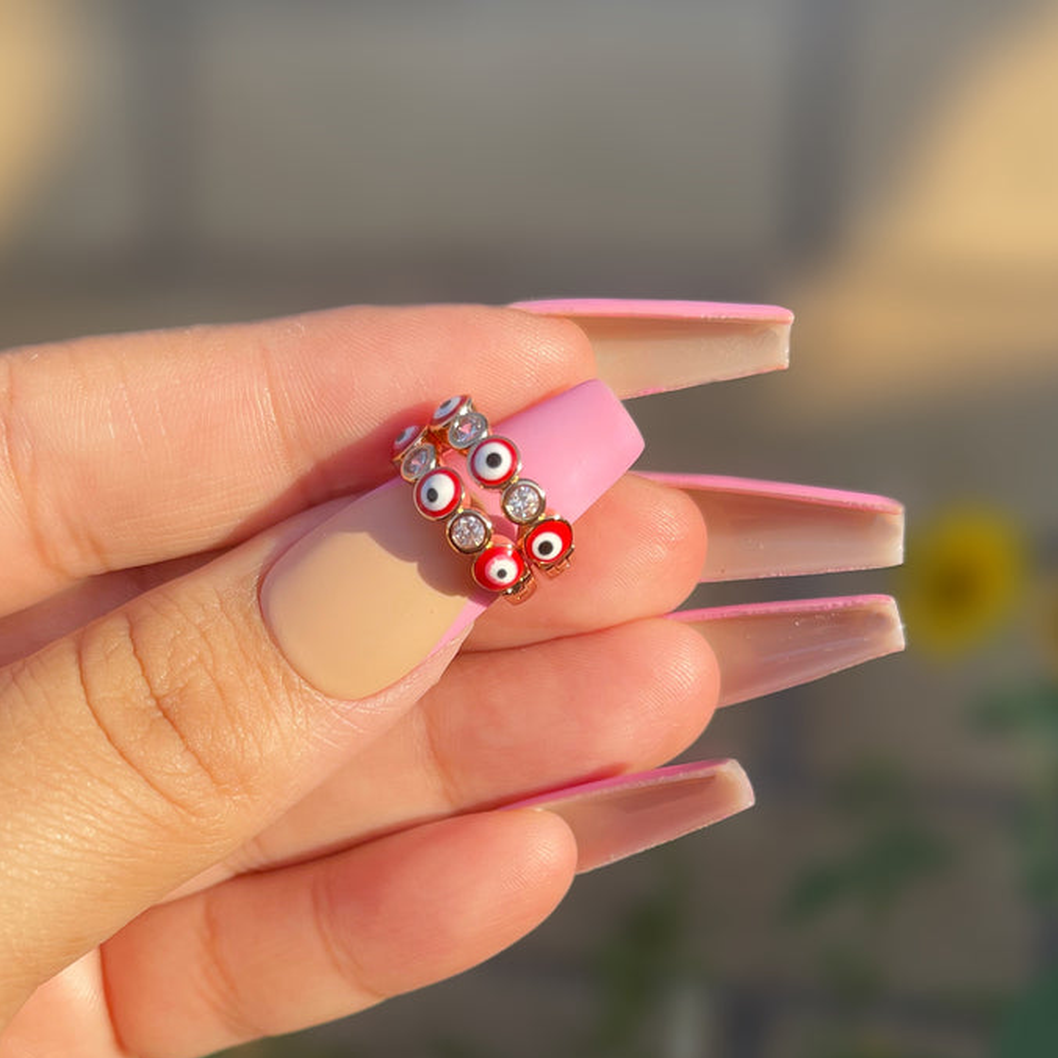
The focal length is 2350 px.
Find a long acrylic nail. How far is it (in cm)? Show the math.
Pixel: (409, 559)
Edges: (287, 656), (625, 410)
Size in pixels = sqrt((625 - 287)^2 + (656 - 410)^2) = 418 px
Actual size: about 3.1 cm
Depth = focal length * actual size / size in pixels = 2350 * 3.1 / 418 = 17.4 cm
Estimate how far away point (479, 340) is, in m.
0.18
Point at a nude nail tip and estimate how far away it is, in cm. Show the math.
Pixel: (675, 340)
Edges: (518, 307), (788, 348)
Size in pixels = sqrt((788 - 518)^2 + (348 - 307)^2) = 273 px
Actual size: about 2.2 cm
Depth = focal length * actual size / size in pixels = 2350 * 2.2 / 273 = 18.9 cm
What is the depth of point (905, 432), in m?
0.27
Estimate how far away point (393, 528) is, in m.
0.18
